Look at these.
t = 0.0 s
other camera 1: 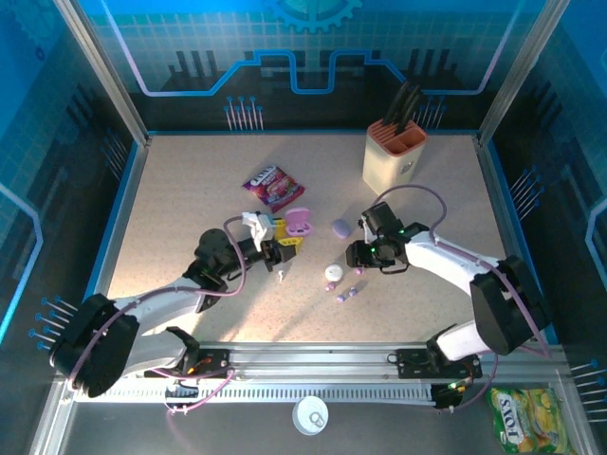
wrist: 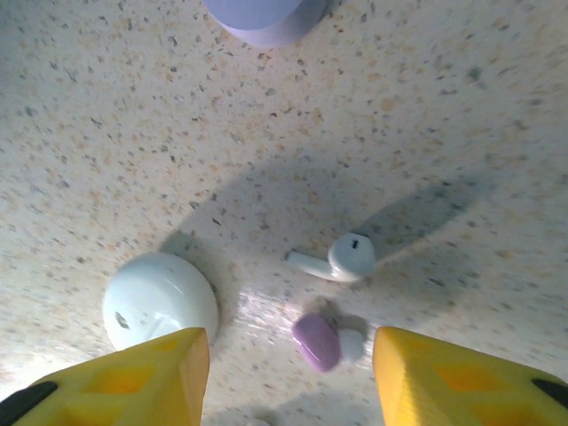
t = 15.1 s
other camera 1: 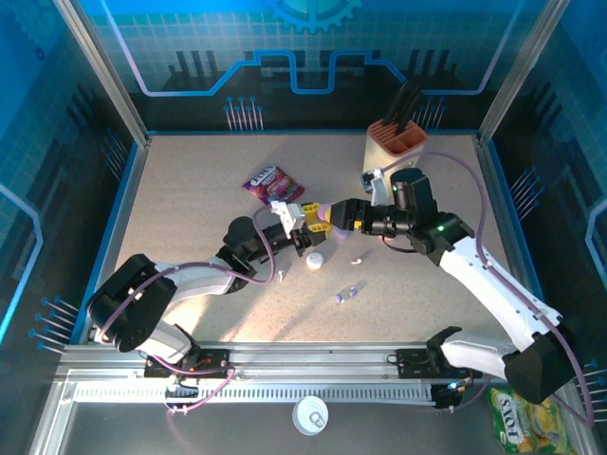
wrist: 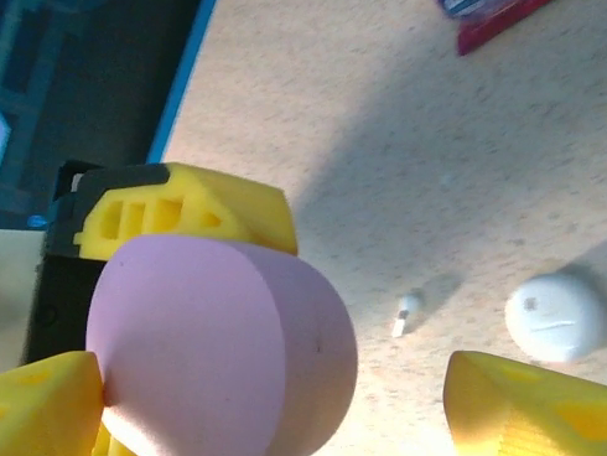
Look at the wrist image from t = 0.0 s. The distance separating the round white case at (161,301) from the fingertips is 6.1 centimetres.
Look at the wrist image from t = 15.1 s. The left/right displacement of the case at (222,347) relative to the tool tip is 0.8 centimetres left.
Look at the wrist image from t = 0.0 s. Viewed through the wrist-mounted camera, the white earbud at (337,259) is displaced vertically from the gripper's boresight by 0.7 centimetres up.
